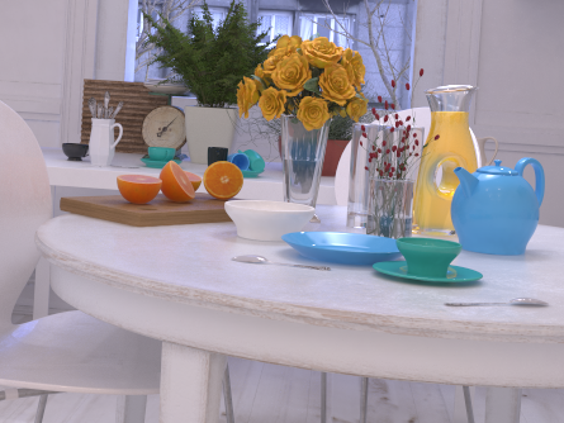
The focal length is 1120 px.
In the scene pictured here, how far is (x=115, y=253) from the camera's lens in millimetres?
1559

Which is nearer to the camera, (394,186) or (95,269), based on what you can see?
(95,269)

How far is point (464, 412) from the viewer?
3035 mm

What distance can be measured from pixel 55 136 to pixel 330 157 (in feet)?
4.05

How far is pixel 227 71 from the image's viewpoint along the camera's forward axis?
3.38m

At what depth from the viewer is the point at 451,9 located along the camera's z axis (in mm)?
3877

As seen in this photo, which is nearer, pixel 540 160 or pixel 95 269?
pixel 95 269

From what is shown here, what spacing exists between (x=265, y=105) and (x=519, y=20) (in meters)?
2.11

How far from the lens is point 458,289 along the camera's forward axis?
58.0 inches

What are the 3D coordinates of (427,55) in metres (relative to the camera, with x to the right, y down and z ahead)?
(0.51, -0.55, 3.93)

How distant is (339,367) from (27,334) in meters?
0.75

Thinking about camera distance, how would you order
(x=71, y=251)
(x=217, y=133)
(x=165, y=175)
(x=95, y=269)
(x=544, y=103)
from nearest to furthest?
(x=95, y=269) < (x=71, y=251) < (x=165, y=175) < (x=217, y=133) < (x=544, y=103)

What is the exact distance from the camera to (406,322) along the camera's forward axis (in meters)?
1.28

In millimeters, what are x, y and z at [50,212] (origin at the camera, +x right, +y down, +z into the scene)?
(-411, 2, 1976)

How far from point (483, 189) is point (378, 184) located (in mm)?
164

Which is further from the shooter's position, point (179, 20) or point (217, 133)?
point (179, 20)

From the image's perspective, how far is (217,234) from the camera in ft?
5.97

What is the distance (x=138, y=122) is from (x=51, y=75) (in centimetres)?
51

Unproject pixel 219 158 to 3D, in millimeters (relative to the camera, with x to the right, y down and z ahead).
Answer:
(-166, -140, 2988)

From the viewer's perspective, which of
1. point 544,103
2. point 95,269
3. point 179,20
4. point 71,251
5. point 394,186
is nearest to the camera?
point 95,269

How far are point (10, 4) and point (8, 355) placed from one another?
245 cm

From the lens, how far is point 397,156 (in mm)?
1845

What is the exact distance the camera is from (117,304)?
4.80 ft
